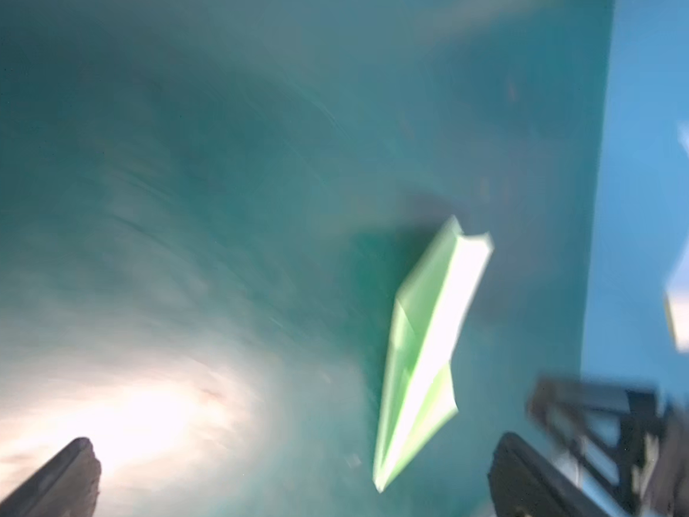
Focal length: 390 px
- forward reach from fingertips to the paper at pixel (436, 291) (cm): 16.9
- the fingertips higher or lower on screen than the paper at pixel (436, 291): lower
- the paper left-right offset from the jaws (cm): 10.6 right
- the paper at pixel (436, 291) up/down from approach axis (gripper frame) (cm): 9.3 down
